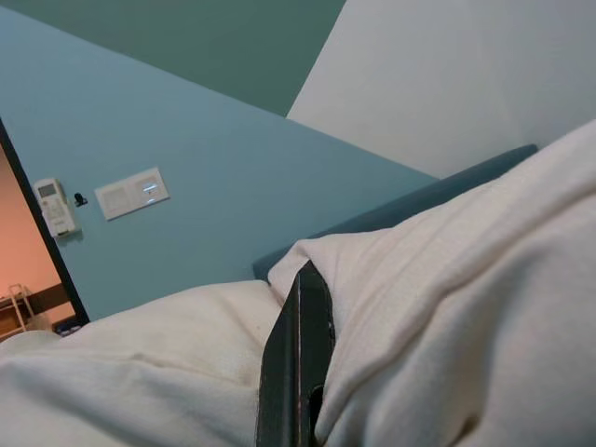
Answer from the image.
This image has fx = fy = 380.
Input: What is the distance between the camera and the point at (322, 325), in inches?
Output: 3.2 inches
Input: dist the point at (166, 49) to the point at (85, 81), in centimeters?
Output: 20.3 centimeters
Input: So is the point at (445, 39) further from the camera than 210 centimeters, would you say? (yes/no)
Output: No
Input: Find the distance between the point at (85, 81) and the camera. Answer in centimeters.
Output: 88.6 centimeters
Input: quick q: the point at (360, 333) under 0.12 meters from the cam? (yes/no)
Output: Yes
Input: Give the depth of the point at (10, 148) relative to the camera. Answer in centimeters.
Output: 86.5 centimeters
